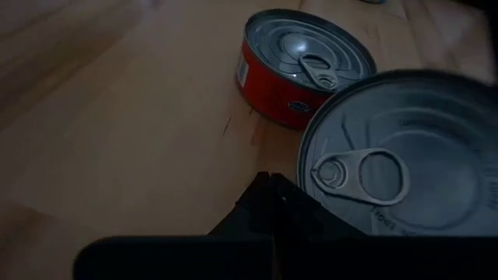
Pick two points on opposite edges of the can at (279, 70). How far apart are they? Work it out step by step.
True size ~ 7.7 cm
Endpoints: (245, 98), (336, 26)
Apparent size = sqrt((336 - 245)**2 + (98 - 26)**2) = 116 px
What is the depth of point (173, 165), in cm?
12.4
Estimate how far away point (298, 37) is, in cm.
15.2
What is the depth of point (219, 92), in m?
0.16
